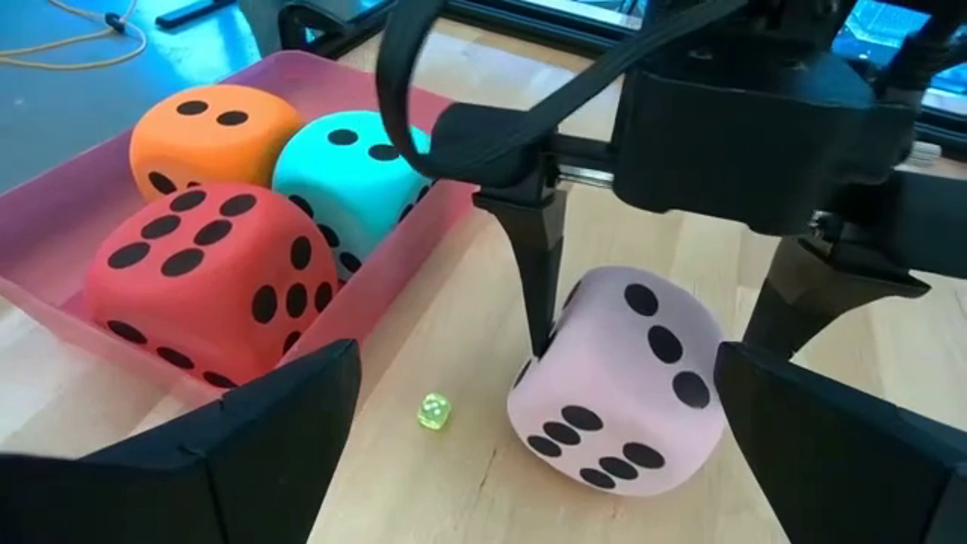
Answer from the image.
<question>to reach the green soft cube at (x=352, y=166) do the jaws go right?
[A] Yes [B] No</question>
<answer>[B]</answer>
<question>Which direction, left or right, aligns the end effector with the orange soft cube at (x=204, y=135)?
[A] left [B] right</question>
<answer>[A]</answer>
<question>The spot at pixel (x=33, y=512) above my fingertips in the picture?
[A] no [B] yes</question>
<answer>[A]</answer>
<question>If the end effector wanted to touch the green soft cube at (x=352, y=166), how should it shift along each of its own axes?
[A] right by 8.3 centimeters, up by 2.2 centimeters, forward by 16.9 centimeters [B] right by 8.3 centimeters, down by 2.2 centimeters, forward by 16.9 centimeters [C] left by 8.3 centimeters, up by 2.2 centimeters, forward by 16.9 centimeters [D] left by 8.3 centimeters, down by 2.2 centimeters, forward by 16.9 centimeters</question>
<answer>[C]</answer>
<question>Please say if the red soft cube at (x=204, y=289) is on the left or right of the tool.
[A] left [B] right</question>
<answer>[A]</answer>
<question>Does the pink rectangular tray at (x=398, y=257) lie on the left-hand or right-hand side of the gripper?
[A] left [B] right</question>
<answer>[A]</answer>
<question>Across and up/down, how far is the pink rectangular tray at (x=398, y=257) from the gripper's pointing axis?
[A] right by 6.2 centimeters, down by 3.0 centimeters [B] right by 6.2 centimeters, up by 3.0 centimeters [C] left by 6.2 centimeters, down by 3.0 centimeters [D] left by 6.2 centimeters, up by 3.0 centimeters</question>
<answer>[C]</answer>
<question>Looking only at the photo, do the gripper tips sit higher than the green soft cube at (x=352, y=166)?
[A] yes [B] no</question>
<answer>[B]</answer>
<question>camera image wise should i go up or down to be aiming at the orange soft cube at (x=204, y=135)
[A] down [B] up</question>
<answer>[B]</answer>
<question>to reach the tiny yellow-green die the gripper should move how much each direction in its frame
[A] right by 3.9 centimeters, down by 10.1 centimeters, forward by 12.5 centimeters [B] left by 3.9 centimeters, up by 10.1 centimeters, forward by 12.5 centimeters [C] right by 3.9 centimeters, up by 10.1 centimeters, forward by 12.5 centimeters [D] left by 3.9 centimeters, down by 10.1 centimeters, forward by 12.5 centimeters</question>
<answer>[D]</answer>
